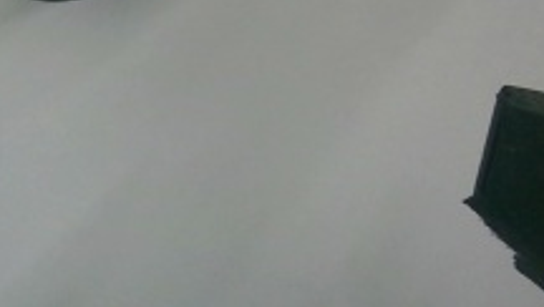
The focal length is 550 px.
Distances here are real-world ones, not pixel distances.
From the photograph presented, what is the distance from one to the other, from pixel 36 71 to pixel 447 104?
16.8 centimetres

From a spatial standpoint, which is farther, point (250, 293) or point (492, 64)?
point (492, 64)

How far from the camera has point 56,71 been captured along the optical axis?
22.8 cm

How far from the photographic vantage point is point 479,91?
207 mm

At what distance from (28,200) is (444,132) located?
0.144 metres

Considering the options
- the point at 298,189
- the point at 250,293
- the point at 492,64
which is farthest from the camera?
the point at 492,64

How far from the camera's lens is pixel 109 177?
0.613ft

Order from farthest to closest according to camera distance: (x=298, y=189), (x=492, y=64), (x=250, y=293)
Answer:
(x=492, y=64) → (x=298, y=189) → (x=250, y=293)

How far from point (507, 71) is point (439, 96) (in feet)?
0.093

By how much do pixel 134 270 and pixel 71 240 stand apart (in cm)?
2.5

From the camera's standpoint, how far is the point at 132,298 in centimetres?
15.6

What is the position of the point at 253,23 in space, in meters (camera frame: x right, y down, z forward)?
(-0.009, -0.057, 0.242)

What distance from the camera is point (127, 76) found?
0.223 meters

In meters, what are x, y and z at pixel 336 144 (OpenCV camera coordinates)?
(0.021, -0.003, 0.192)

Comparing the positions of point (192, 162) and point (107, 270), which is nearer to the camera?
point (107, 270)

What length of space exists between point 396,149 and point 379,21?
73 millimetres

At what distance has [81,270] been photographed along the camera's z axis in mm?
162

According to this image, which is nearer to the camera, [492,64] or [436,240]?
[436,240]

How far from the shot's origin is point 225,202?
17.8cm

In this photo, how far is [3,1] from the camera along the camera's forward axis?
0.271 m

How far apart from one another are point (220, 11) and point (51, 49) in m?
0.080

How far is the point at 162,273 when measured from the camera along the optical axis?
6.36 inches

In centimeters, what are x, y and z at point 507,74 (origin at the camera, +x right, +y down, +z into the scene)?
(8.4, -2.9, 21.2)
